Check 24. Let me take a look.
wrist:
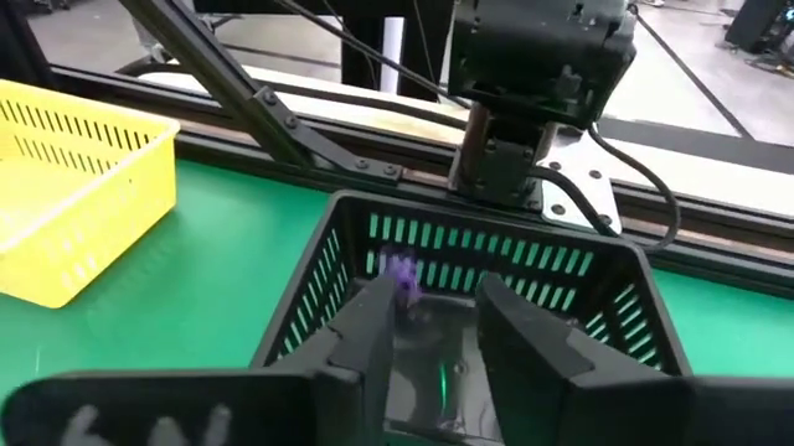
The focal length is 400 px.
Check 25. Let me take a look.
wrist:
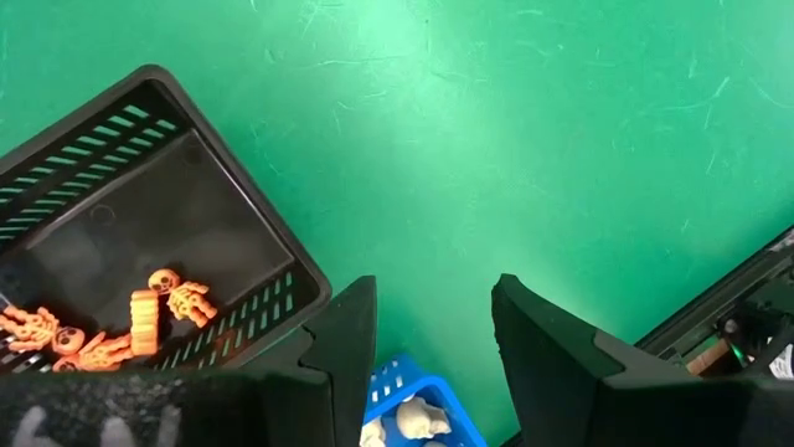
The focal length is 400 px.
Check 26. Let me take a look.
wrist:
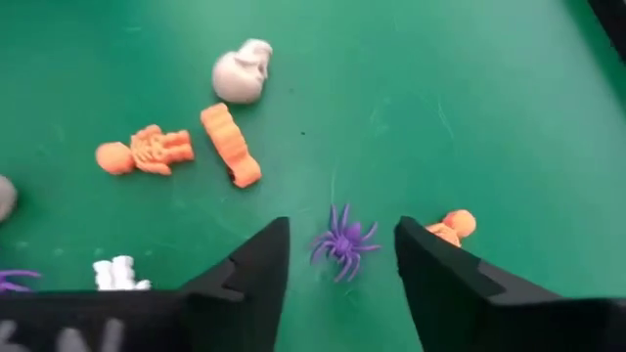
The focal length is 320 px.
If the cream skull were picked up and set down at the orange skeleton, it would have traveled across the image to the left.
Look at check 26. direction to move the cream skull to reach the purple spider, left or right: right
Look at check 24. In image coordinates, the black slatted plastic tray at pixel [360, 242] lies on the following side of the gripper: left.
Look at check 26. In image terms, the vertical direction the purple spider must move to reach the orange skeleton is up.
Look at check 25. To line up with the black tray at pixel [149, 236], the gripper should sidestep left.
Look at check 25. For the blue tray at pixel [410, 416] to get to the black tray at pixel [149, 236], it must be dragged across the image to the left.
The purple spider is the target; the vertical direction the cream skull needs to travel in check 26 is down.
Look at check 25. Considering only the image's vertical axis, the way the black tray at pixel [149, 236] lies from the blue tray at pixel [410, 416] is up.
